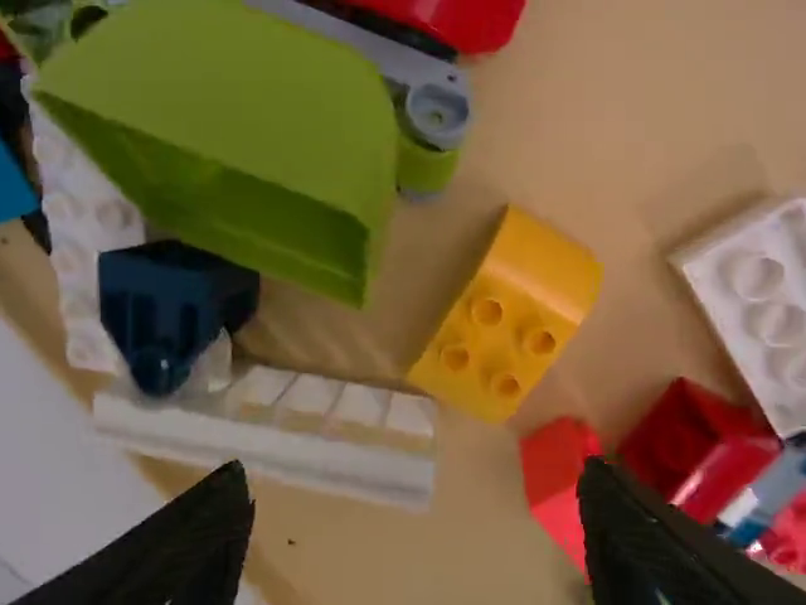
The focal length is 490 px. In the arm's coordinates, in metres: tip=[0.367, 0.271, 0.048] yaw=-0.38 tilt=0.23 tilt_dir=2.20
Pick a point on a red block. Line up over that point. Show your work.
Red block: pixel (554, 474)
Going straight down, the gripper lands at: (448, 373)
Error right in the picture: about 0.032 m
Error up in the picture: about -0.031 m
Picture right, in the arm's axes = (cos(yaw), sin(yaw)) = (cos(-0.38), sin(-0.38)) = (0.929, -0.371)
Picture up, in the arm's axes = (-sin(yaw), cos(yaw)) = (0.371, 0.929)
Move = error right * picture right + error up * picture up = 0.032 * (0.929, -0.371) + (-0.031) * (0.371, 0.929) = (0.018, -0.041) m
New position = tip + move = (0.367, 0.271) + (0.018, -0.041) = (0.385, 0.230) m
Length of the move = sqrt(0.018^2 + (-0.041)^2) = 0.045 m
Lined up before the move (within 0.02 m)? 0.045 >= 0.02, so no
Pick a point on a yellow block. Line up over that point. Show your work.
Yellow block: pixel (509, 315)
Going straight down, the gripper lands at: (448, 373)
Error right in the picture: about 0.015 m
Error up in the picture: about 0.018 m
Picture right, in the arm's axes = (cos(yaw), sin(yaw)) = (cos(-0.38), sin(-0.38)) = (0.929, -0.371)
Picture up, in the arm's axes = (-sin(yaw), cos(yaw)) = (0.371, 0.929)
Move = error right * picture right + error up * picture up = 0.015 * (0.929, -0.371) + 0.018 * (0.371, 0.929) = (0.021, 0.011) m
New position = tip + move = (0.367, 0.271) + (0.021, 0.011) = (0.388, 0.282) m
Length of the move = sqrt(0.021^2 + 0.011^2) = 0.024 m
Lined up before the move (within 0.02 m)? 0.024 >= 0.02, so no
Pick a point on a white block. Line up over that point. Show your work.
White block: pixel (272, 435)
Going straight down, the gripper lands at: (448, 373)
Error right in the picture: about -0.045 m
Error up in the picture: about -0.011 m
Picture right, in the arm's axes = (cos(yaw), sin(yaw)) = (cos(-0.38), sin(-0.38)) = (0.929, -0.371)
Picture up, in the arm's axes = (-sin(yaw), cos(yaw)) = (0.371, 0.929)
Move = error right * picture right + error up * picture up = -0.045 * (0.929, -0.371) + (-0.011) * (0.371, 0.929) = (-0.046, 0.006) m
New position = tip + move = (0.367, 0.271) + (-0.046, 0.006) = (0.321, 0.277) m
Length of the move = sqrt((-0.046)^2 + 0.006^2) = 0.046 m
Lined up before the move (within 0.02 m)? 0.046 >= 0.02, so no
